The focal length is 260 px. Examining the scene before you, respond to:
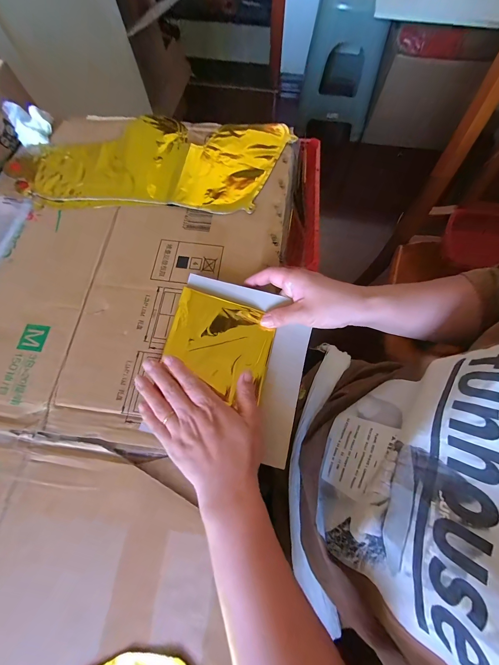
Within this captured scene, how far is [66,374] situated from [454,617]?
38.9 cm

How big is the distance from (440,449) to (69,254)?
1.564ft

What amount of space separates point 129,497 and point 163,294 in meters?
0.233

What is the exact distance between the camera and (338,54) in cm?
134.1

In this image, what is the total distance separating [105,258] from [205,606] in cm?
40.9

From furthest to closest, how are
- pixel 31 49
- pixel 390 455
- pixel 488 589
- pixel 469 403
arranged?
pixel 31 49 > pixel 390 455 > pixel 469 403 > pixel 488 589

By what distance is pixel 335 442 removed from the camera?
1.142 feet

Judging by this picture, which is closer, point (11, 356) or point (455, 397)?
point (455, 397)

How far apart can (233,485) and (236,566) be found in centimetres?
5.6

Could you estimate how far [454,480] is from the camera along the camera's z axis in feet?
0.591

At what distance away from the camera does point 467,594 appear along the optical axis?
5.64 inches

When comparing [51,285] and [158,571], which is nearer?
[158,571]

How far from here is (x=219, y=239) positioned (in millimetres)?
373

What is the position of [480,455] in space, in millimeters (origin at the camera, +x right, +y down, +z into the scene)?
(153, 81, 175)

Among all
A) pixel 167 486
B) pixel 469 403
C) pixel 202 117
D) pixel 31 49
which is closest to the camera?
pixel 469 403

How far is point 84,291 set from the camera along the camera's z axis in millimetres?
350

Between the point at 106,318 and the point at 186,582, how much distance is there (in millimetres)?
298

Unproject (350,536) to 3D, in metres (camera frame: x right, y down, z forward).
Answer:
(0.091, 0.184, 0.238)

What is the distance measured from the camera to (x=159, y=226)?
382 mm

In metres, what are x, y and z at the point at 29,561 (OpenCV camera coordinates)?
(-0.214, 0.223, 0.257)

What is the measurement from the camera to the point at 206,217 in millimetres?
389

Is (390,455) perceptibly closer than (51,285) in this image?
Yes

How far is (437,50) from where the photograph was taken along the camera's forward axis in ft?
4.343
